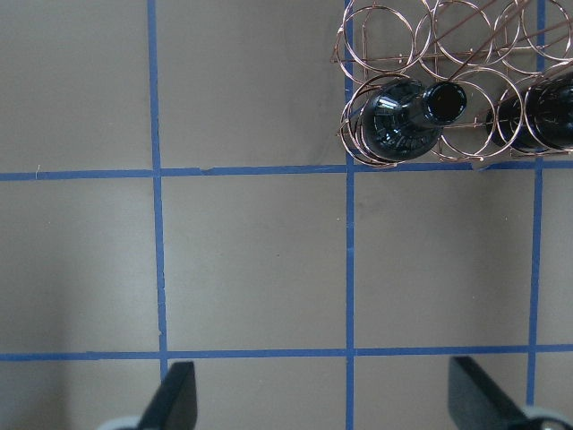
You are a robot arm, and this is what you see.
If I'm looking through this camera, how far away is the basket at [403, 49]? 20.0 inches
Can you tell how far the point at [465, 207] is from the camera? 20.6 inches
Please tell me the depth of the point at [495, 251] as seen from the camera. 20.8 inches
